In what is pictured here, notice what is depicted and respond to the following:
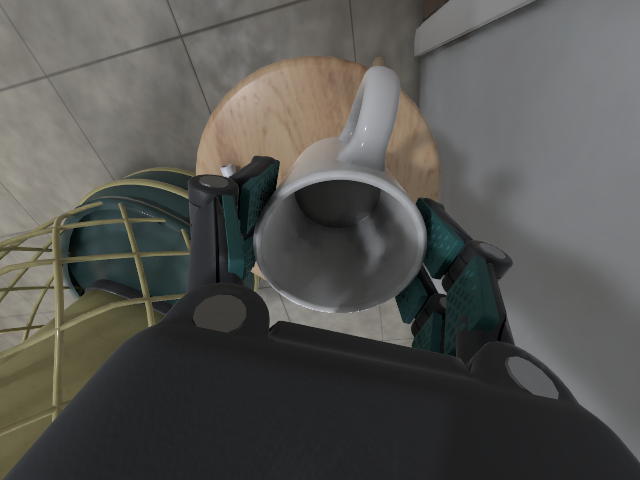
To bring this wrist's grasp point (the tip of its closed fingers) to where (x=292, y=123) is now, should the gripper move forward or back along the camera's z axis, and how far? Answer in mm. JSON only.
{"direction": "forward", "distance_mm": 112}

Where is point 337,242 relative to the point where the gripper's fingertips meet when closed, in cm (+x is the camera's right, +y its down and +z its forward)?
(0.4, 0.7, 5.5)

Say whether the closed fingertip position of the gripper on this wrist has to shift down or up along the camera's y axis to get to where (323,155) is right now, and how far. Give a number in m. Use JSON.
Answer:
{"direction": "up", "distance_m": 0.036}

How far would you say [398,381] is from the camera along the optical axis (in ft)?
0.113

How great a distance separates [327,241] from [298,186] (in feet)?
0.311

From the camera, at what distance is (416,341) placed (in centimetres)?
10.3

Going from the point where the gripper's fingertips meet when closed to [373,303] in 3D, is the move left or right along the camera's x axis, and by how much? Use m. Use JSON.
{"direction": "right", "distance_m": 0.019}

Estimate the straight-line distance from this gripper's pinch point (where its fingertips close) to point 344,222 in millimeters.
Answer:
73

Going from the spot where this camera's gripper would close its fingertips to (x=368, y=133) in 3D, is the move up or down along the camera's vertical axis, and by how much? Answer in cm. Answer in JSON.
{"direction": "up", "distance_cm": 3.5}

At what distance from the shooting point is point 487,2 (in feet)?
0.929

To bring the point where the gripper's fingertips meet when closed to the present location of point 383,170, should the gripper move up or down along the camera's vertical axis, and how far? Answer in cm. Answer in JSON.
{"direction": "up", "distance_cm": 2.5}

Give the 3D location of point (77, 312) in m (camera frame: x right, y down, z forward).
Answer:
(-0.618, 0.185, 0.601)

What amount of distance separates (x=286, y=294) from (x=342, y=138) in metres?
0.103

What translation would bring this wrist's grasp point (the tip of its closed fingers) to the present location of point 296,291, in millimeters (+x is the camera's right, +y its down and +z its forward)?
(-23, 34, 2)

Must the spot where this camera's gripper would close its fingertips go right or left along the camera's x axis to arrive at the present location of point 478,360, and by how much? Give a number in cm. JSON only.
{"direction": "right", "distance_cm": 2.1}

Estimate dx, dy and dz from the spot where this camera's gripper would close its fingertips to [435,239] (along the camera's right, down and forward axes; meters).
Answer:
(0.041, 0.005, -0.024)

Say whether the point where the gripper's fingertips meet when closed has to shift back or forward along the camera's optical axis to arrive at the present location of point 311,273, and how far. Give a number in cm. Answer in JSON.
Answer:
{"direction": "forward", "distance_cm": 2.0}

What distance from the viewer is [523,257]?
0.303 m

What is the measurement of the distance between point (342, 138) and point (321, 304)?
0.104 meters

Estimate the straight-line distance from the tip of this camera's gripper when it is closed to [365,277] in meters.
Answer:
0.036
